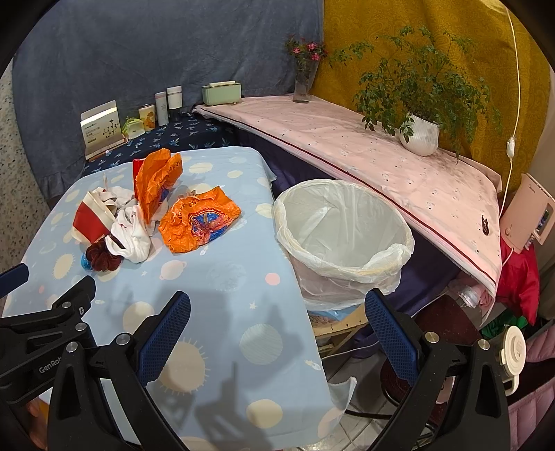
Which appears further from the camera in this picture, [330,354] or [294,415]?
[330,354]

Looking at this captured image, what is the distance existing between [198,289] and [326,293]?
0.183 m

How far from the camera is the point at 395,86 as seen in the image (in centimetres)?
56.1

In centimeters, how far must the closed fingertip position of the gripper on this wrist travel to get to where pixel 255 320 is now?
12.6

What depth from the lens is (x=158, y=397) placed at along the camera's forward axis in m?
0.150

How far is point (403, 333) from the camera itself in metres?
0.068

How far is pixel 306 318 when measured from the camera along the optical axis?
24.1 centimetres

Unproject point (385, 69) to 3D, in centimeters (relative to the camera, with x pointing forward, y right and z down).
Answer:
(61.0, 43.7, -67.5)

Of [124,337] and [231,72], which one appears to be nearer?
[124,337]

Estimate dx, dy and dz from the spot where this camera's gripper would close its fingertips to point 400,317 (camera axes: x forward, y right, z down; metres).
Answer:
(-0.052, 0.052, 0.000)

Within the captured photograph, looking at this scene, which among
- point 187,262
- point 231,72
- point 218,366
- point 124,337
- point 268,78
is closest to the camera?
point 124,337

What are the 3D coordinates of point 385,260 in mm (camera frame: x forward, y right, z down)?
(281, 153, 38)

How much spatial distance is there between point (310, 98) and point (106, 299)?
1.420m

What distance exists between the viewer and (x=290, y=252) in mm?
294

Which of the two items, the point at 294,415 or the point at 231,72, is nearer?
the point at 294,415

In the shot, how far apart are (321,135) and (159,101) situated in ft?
2.813

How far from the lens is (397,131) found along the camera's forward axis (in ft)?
2.120

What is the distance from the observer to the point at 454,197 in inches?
16.85

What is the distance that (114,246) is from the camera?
25.8 centimetres

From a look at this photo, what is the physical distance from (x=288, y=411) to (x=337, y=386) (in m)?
0.123

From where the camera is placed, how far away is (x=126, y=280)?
25.2cm

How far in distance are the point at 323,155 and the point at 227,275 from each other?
0.371 meters

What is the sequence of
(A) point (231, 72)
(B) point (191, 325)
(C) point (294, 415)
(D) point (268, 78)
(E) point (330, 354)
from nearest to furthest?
(C) point (294, 415), (B) point (191, 325), (E) point (330, 354), (A) point (231, 72), (D) point (268, 78)

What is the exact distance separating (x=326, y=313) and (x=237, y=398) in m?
0.192

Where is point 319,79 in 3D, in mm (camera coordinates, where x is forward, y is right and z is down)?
(1057, 249, -938)

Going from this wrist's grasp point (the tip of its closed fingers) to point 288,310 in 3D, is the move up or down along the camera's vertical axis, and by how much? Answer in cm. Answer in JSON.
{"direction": "down", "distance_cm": 5.5}

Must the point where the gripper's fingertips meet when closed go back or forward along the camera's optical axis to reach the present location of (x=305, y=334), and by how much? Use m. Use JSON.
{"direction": "forward", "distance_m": 0.096}
